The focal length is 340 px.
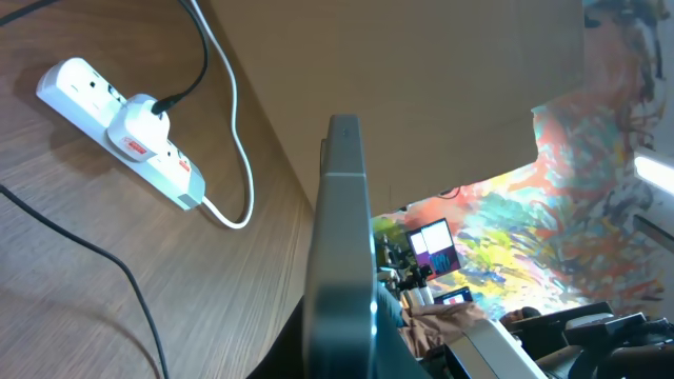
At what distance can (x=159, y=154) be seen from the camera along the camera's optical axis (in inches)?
15.67

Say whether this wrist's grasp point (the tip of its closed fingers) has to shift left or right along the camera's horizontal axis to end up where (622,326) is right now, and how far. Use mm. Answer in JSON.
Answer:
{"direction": "right", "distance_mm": 209}

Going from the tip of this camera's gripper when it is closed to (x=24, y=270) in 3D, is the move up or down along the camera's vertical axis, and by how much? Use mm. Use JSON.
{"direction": "down", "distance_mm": 26}

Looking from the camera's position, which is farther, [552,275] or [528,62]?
[552,275]

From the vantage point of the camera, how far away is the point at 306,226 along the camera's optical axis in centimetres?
91.8

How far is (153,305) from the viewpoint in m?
0.352

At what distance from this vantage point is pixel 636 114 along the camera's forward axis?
2.593 m

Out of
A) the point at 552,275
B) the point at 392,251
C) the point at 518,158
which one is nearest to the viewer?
the point at 518,158

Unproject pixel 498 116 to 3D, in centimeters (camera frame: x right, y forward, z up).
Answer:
(42.9, 90.5, 19.8)

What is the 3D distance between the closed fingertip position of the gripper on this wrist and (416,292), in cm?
224.2

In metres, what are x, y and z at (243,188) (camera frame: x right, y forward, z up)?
(-0.175, 0.636, 0.003)

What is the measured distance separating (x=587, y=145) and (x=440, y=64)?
2.500m

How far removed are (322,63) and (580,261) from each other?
3225mm

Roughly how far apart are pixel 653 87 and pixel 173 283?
345.2cm

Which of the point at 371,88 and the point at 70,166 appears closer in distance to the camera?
the point at 70,166

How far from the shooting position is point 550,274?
3033 mm

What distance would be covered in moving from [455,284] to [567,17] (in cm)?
258.5

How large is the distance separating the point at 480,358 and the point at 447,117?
0.838 metres

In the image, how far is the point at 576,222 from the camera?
287.5 cm

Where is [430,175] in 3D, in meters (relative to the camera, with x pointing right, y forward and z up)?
(0.267, 0.984, 0.044)

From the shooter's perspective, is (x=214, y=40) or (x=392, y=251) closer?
(x=214, y=40)

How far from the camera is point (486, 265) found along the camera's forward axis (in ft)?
9.742

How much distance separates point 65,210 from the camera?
29.6cm

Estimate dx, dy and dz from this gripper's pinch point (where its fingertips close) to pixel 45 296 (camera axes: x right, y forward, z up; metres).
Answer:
(-0.223, 0.164, -0.048)

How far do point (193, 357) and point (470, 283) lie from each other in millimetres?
3021

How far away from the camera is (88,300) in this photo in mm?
289

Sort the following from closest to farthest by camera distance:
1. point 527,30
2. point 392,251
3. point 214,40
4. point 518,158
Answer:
point 214,40
point 527,30
point 518,158
point 392,251
